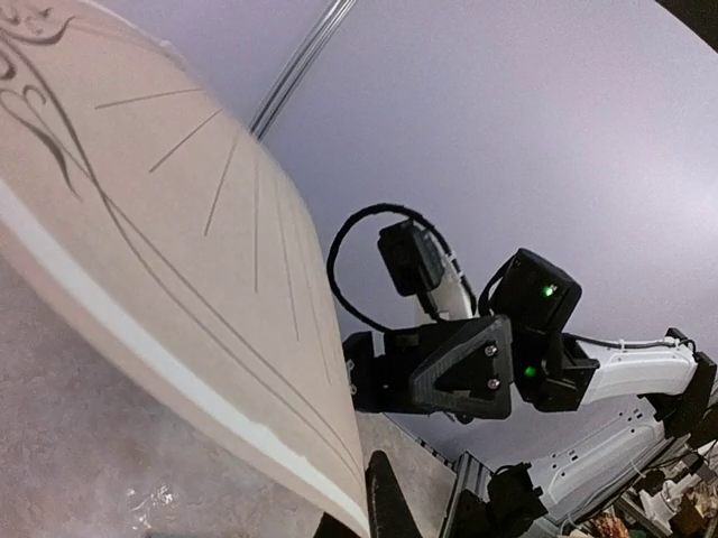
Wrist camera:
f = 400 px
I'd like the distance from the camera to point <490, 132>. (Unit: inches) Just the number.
24.7
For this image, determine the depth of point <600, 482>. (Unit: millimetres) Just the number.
615
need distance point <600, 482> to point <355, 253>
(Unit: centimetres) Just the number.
68.4
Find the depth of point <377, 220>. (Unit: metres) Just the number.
0.715
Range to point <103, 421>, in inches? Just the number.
13.2
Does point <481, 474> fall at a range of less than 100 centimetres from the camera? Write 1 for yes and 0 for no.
1
